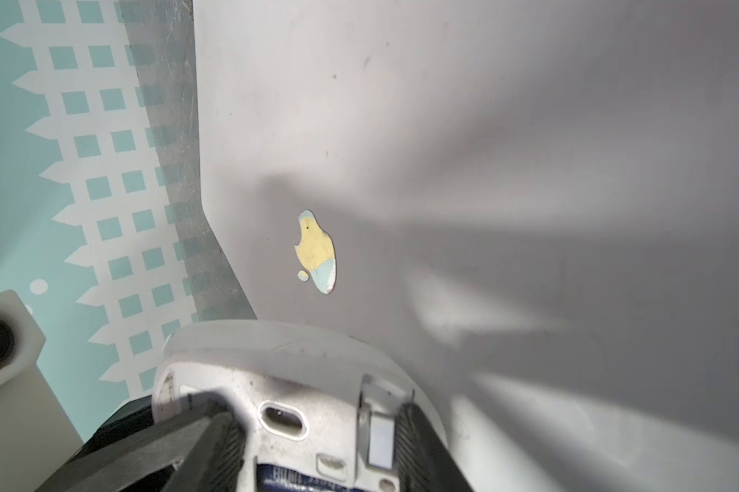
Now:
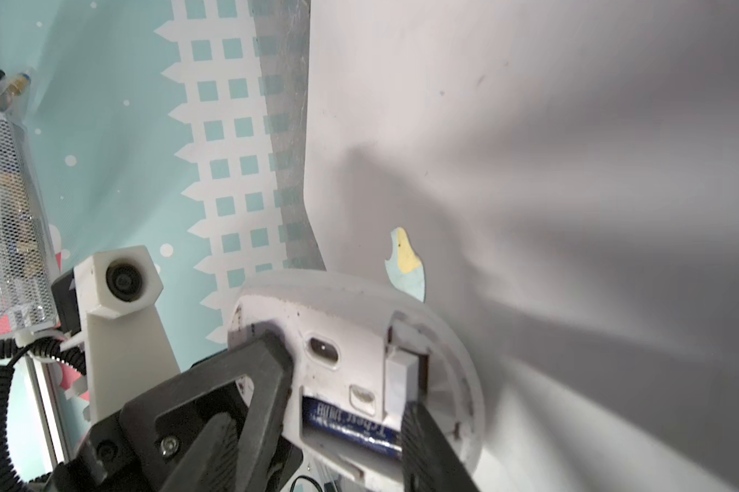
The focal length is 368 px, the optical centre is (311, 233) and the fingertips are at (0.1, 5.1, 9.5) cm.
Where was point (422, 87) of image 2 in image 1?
[315, 74]
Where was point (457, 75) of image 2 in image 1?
[346, 58]
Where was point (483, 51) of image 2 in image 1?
[366, 35]
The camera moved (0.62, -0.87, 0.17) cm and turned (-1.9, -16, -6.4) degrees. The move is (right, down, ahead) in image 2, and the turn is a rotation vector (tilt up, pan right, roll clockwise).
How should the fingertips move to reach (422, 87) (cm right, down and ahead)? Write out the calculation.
In image 1: (315, 74)
Lens distortion: small, but non-square pixels can throw off triangulation
Estimated depth ~ 10.9 cm
Right of the camera ~ 3.3 cm
Down from the camera ~ -4.1 cm
From the fingertips = (right, down, depth) - fingertips = (3.3, -4.1, 10.9) - (0.1, 5.1, 9.5) = (3.2, -9.2, 1.4) cm
Would the fingertips close on that exact spot? no
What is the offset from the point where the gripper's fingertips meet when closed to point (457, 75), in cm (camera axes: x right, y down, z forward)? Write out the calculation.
In image 1: (346, 58)
Lens distortion: small, but non-square pixels can throw off triangulation
Estimated depth ~ 9.3 cm
Right of the camera ~ 3.7 cm
Down from the camera ~ -3.7 cm
From the fingertips = (right, down, depth) - fingertips = (3.7, -3.7, 9.3) - (0.1, 5.1, 9.5) = (3.6, -8.8, -0.2) cm
Would the fingertips close on that exact spot? no
